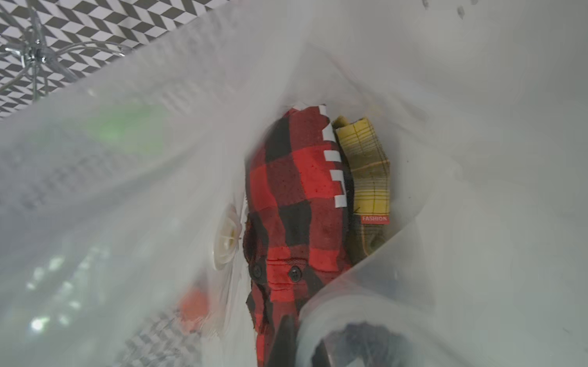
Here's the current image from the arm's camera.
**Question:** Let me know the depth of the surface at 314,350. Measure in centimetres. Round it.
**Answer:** 8 cm

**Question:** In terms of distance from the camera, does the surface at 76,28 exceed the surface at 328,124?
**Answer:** yes

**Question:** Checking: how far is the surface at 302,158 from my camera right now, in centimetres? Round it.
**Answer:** 21 cm

